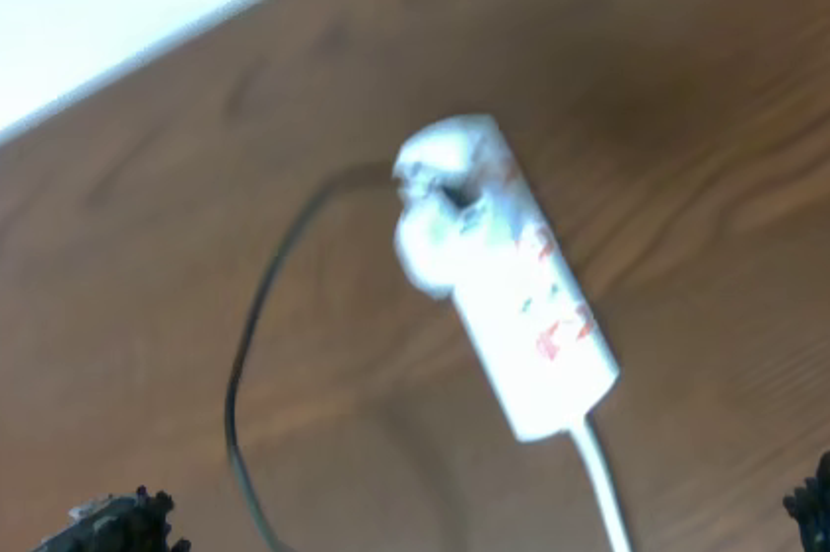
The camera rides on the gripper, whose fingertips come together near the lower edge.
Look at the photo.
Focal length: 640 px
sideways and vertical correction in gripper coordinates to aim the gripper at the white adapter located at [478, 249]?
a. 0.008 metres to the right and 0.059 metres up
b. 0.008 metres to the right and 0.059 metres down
b. 0.008 metres to the right and 0.059 metres down
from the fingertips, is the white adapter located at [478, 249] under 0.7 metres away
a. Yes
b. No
a. Yes
